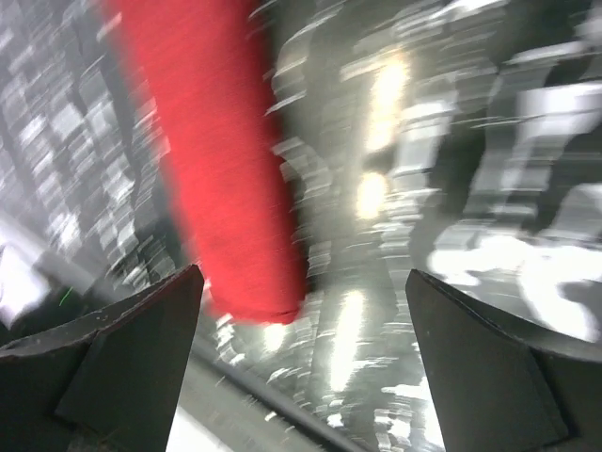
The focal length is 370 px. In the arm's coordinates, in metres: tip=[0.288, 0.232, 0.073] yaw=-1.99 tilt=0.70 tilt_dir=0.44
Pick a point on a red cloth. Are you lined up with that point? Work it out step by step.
Red cloth: at (198, 54)
Going straight down, the gripper lands at: (364, 224)
Gap right in the picture ≈ -0.091 m
Gap up in the picture ≈ 0.083 m
Picture right, in the arm's axes = (cos(yaw), sin(yaw)) = (cos(-1.99), sin(-1.99)) = (-0.407, -0.913)
Picture up, in the arm's axes = (-sin(yaw), cos(yaw)) = (0.913, -0.407)
Move = gap right × picture right + gap up × picture up = -0.091 × (-0.407, -0.913) + 0.083 × (0.913, -0.407) = (0.113, 0.049) m
Goal = tip + move = (0.288, 0.232) + (0.113, 0.049) = (0.401, 0.281) m
Distance to move = √(0.113² + 0.049²) = 0.123 m
Lined up (within 0.02 m)? 0.123 ≥ 0.02, so no
